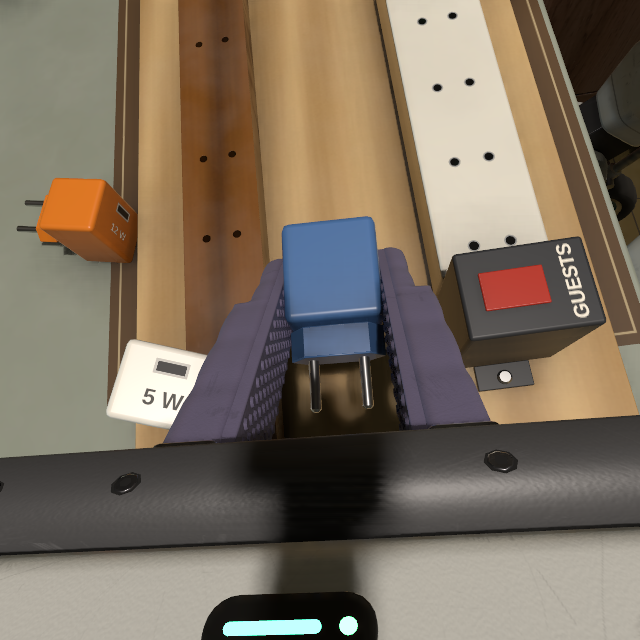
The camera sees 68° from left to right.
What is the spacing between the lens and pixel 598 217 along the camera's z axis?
0.970ft

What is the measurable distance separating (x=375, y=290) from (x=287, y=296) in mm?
32

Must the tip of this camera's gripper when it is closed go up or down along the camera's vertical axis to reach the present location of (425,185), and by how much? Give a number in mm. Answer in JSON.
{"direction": "up", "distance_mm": 57}

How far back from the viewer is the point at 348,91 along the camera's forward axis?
33.2 centimetres

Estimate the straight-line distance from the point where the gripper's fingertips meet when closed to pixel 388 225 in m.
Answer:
0.106

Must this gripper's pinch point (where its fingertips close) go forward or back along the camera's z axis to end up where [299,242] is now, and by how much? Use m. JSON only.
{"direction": "back", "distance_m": 0.031}

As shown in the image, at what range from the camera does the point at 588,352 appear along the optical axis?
26.1 cm

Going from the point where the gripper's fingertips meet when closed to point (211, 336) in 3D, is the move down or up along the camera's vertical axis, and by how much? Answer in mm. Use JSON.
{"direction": "down", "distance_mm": 27}

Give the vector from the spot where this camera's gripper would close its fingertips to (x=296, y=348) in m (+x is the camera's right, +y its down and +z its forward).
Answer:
(-0.016, 0.029, -0.031)

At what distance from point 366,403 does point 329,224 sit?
0.068 metres

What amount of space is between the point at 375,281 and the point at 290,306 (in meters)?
0.032

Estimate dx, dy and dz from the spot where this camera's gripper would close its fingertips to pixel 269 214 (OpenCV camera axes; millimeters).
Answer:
(-41, -52, 103)

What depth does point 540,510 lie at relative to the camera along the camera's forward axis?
0.061 meters

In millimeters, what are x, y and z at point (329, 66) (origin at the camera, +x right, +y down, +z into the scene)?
(7, -184, 340)

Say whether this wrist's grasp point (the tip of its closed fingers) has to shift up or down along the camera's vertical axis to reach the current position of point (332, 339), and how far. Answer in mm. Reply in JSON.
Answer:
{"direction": "down", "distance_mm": 25}

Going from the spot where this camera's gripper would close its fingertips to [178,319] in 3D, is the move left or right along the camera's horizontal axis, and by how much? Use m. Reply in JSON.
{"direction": "left", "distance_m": 0.096}

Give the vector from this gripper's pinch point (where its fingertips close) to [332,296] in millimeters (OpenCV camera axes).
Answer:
(-3, 10, -39)

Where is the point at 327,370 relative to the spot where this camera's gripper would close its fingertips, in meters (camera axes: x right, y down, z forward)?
(-0.003, 0.048, 0.068)

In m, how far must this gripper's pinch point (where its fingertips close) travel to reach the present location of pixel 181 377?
0.082

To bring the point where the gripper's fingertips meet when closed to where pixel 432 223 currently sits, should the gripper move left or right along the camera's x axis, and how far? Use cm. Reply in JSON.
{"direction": "right", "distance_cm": 5.4}
